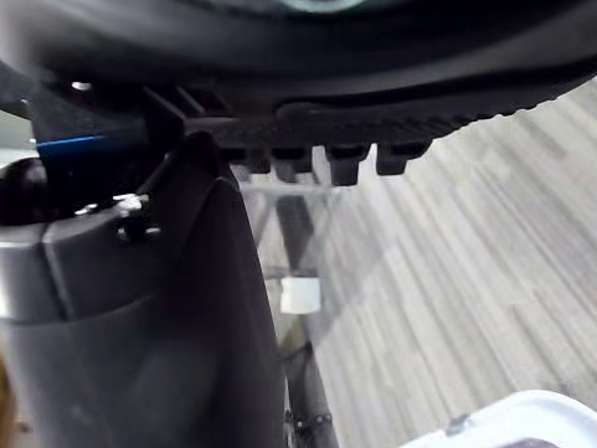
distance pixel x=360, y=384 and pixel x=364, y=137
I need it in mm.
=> About 1408 millimetres
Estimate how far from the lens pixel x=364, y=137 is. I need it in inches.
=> About 3.3 inches
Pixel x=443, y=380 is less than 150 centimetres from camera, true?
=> Yes
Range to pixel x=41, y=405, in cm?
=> About 6.2 centimetres
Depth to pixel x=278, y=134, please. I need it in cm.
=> About 7.9 centimetres
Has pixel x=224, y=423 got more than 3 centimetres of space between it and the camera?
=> Yes
